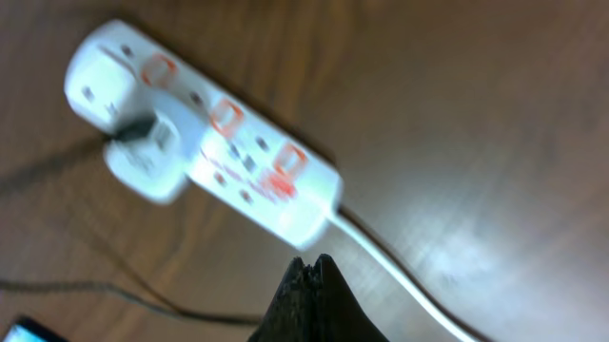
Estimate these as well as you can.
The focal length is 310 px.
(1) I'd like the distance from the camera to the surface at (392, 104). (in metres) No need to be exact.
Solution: The camera is 0.22 metres from the surface at (392, 104).
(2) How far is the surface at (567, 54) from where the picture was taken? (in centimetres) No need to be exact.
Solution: Around 21 centimetres.
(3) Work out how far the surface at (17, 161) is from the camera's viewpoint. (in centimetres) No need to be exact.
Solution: It's 25 centimetres away.
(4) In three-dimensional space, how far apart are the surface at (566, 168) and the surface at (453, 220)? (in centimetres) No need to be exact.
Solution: My estimate is 9 centimetres.
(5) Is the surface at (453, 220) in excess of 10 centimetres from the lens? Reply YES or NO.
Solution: YES
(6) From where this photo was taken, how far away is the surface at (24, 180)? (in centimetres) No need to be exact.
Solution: That's 26 centimetres.
